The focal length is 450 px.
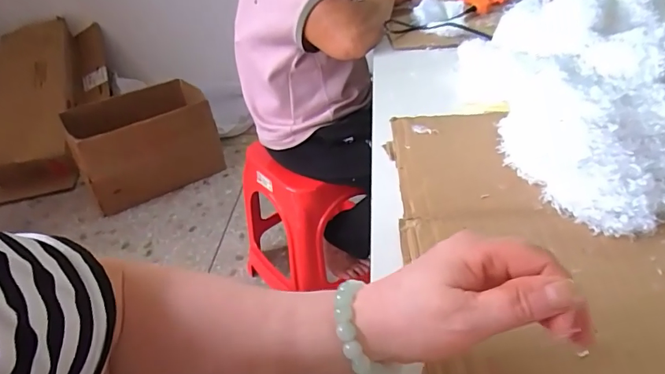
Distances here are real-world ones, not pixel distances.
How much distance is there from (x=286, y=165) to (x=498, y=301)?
881mm

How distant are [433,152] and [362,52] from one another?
33.7 cm

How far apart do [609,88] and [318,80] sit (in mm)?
618

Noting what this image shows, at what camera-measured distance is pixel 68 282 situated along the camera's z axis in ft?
0.819

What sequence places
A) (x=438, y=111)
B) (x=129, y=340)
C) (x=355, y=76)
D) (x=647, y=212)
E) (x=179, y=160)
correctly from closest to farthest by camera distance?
(x=129, y=340), (x=647, y=212), (x=438, y=111), (x=355, y=76), (x=179, y=160)

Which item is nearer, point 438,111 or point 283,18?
point 438,111

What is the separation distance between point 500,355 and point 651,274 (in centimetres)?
15.4

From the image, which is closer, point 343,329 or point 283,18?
point 343,329

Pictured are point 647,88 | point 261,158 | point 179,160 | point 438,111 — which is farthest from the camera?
point 179,160

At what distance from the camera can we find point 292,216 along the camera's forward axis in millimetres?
1128

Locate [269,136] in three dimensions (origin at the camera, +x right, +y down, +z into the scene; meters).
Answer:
(-0.143, -0.114, 1.023)

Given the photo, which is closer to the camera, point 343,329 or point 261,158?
point 343,329

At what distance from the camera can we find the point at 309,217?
1.115 m

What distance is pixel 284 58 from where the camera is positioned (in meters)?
0.908

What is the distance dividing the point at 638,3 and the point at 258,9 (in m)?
0.640

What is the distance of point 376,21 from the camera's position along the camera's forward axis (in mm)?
768

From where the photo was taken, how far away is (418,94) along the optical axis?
634mm

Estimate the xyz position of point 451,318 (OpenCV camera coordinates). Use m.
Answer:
(0.057, 0.063, 0.216)

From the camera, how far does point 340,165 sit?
3.298ft

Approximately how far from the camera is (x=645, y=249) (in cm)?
36.7

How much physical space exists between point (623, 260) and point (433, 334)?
233 millimetres

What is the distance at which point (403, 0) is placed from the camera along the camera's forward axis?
939 millimetres

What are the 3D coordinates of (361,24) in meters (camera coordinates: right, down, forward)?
(0.050, -0.276, 0.762)
